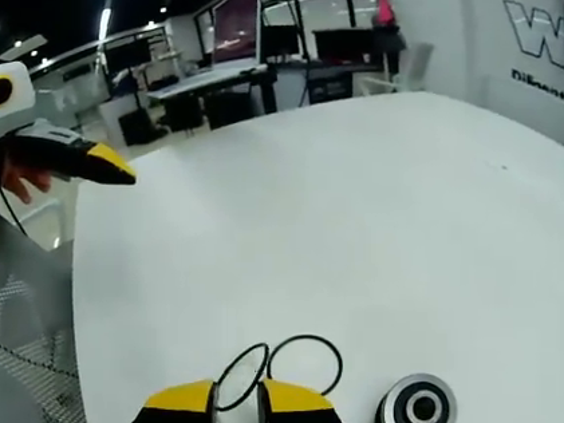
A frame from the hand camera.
The z-distance from the camera to the spot at pixel (77, 352) is one hundred forty-eight millimetres.
Checking the spot at pixel (347, 68) against the spot at pixel (224, 342), the one with less depth is the spot at pixel (224, 342).
The additional distance from the camera to the spot at pixel (275, 186), beyond the spot at pixel (367, 249), is one hundred two millimetres.
The distance from the camera to the spot at pixel (70, 118) is three thousand five hundred forty-six millimetres.
Looking through the camera, the spot at pixel (94, 72) is about three thousand five hundred forty-seven millimetres away.
